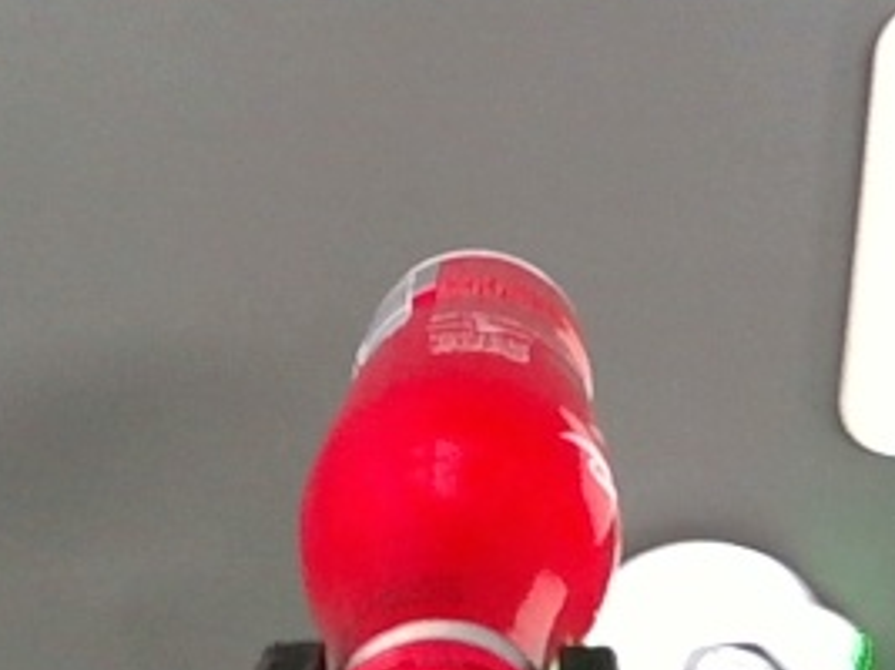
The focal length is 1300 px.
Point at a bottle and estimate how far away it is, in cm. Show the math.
Location: (464, 537)
Edge pixels: (306, 594), (601, 594)
Span in pixels = 601 − 306 = 295 px
True span ≈ 4.1 cm
Depth = focal length × true span ÷ span in pixels = 1300 × 4.1 ÷ 295 = 18.1 cm
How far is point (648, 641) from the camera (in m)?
0.747
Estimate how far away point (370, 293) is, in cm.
71.1
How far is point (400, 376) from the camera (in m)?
0.201
